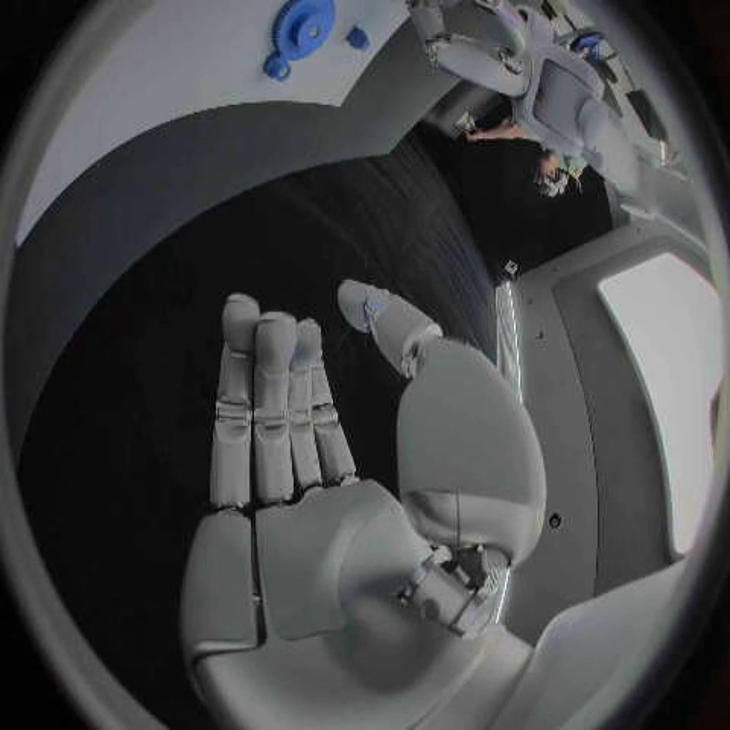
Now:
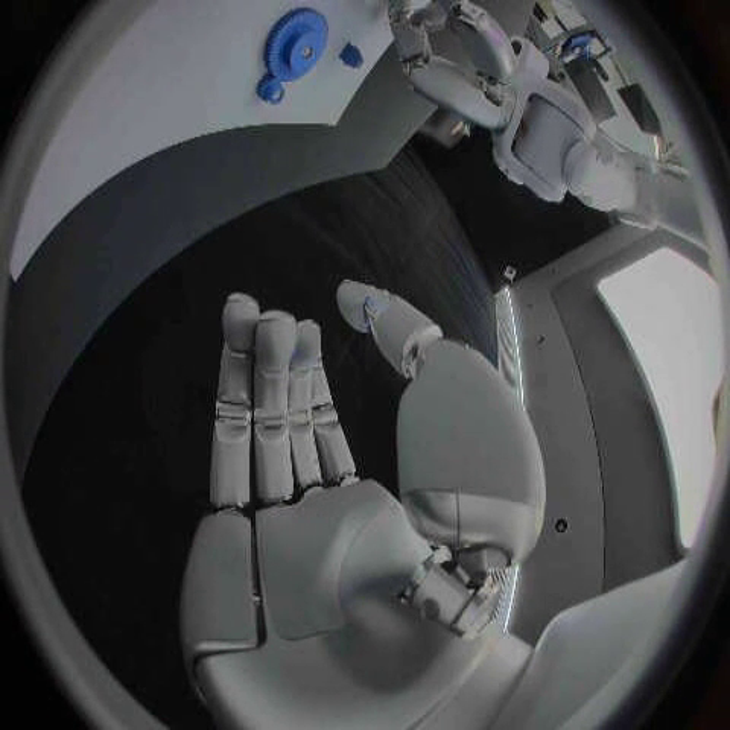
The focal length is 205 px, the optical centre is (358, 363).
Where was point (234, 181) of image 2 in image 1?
[235, 158]
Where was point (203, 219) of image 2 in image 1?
[201, 196]
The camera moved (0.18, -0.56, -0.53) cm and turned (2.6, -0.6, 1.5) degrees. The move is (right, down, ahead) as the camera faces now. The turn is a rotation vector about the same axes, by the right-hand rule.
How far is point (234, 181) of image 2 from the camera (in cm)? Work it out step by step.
Match in image 1: (235, 158)
Lens distortion: too large to triangulate
Estimated depth: about 19.5 cm
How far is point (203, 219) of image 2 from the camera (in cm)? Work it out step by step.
Match in image 1: (201, 196)
Lens distortion: too large to triangulate
Estimated depth: about 19.6 cm
